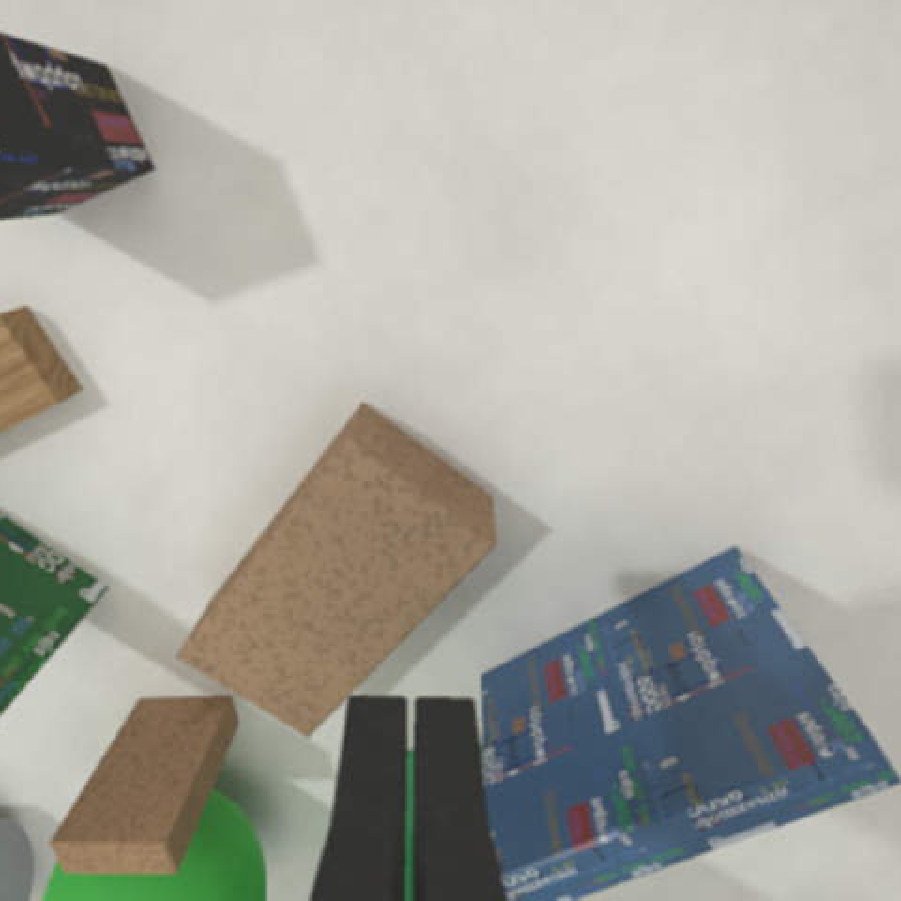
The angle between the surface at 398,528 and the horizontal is 0°.
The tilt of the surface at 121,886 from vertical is 27°.
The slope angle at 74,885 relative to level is 64°.
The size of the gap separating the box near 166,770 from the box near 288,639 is 3 centimetres.
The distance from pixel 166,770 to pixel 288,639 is 7 centimetres.
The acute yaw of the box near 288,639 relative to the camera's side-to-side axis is 52°.
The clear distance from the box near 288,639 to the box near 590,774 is 4 centimetres.
